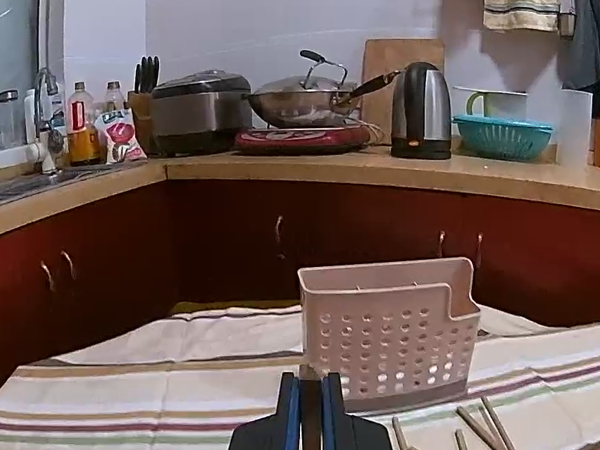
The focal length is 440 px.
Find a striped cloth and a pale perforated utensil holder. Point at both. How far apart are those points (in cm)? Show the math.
Striped cloth: at (86, 432), depth ≈ 40.3 cm
Pale perforated utensil holder: at (386, 340), depth ≈ 41.3 cm
Gap in the image plane ≈ 33.1 cm
Depth gap = 41.3 − 40.3 = 1.0 cm
Straight-line distance = √(gap in the image plane² + depth gap²) = √(33.1² + 1.0²) = 33.1 cm
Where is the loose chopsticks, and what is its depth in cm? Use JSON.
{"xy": [493, 440], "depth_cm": 38.8}
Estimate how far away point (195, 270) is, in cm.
112.3
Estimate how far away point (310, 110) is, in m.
1.07
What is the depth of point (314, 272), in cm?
43.1
